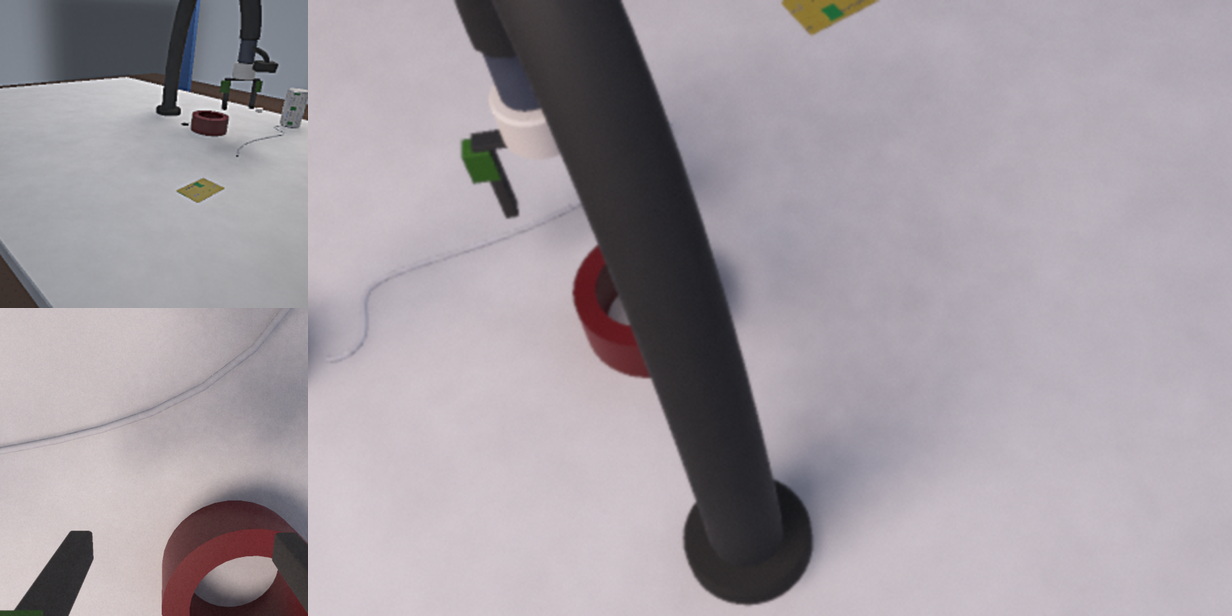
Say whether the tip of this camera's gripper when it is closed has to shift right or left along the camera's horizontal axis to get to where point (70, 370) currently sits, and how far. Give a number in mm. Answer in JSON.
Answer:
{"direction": "left", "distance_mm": 70}

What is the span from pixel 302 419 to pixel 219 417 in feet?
0.197

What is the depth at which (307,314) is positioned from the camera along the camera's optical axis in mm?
173

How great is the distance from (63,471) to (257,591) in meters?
0.182

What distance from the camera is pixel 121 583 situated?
8.68 inches

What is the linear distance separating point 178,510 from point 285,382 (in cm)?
11.9

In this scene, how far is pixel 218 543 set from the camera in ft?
0.518

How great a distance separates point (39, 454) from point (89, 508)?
54 mm

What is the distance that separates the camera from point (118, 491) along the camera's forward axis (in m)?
0.204

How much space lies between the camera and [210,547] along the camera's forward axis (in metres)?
0.159

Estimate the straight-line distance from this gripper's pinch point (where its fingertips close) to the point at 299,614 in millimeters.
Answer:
118

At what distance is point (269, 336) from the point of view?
17.4 centimetres

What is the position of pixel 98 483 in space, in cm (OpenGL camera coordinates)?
(-4.1, -1.7, -20.3)

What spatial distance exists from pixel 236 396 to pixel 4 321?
0.534 ft

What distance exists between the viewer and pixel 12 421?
0.196 metres

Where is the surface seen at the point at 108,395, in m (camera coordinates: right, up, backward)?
(-0.031, 0.046, -0.189)

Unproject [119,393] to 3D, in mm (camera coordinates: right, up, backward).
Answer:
(-24, 47, -189)

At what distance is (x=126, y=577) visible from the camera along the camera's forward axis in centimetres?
21.9

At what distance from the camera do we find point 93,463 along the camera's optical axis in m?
0.200

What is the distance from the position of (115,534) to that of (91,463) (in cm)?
5.9
